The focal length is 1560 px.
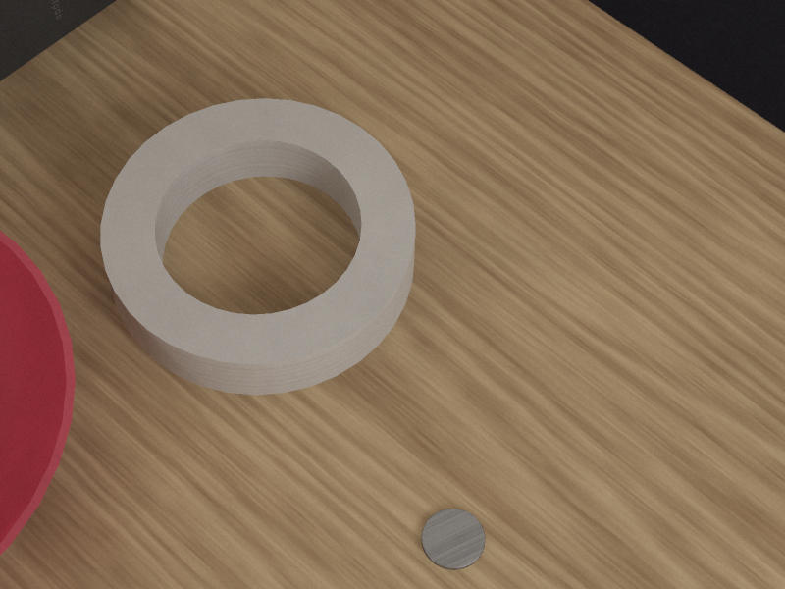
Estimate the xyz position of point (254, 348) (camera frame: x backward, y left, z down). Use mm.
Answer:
(-547, 48, 19)

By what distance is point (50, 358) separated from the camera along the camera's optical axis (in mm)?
535

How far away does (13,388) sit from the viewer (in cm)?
54.8

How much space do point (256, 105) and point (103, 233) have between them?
79mm

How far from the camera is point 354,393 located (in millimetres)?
565

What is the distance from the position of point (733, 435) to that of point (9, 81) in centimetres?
32.0

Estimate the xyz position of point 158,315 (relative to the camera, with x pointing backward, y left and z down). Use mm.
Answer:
(-553, 83, 7)

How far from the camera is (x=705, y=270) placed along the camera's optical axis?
0.59 meters

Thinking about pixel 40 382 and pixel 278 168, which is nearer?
pixel 40 382

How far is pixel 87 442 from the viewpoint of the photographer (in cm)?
55.4

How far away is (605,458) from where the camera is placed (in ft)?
1.81

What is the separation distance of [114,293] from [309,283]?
0.242ft

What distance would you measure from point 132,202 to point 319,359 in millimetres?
94

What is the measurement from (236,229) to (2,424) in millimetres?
117

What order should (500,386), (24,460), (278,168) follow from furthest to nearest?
1. (278,168)
2. (500,386)
3. (24,460)

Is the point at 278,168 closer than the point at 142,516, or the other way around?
the point at 142,516

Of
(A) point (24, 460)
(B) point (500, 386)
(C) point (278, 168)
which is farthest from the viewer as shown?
(C) point (278, 168)

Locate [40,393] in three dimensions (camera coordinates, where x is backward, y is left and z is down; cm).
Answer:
(-53.6, 12.1, 3.4)

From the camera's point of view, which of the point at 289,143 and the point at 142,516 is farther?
the point at 289,143

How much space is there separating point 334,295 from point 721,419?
0.15 meters

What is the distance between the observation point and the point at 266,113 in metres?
0.60

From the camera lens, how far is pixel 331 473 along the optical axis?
54.9 cm

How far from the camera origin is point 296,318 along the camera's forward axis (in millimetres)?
553
